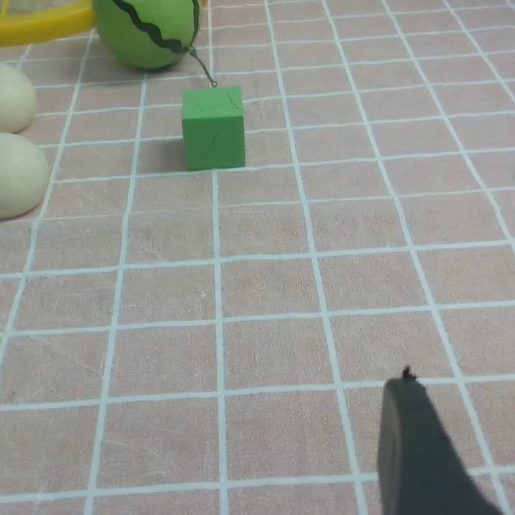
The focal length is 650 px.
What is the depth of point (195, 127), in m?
0.368
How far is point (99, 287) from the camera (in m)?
0.319
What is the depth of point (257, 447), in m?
0.248
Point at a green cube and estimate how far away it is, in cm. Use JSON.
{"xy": [212, 106], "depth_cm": 37.4}
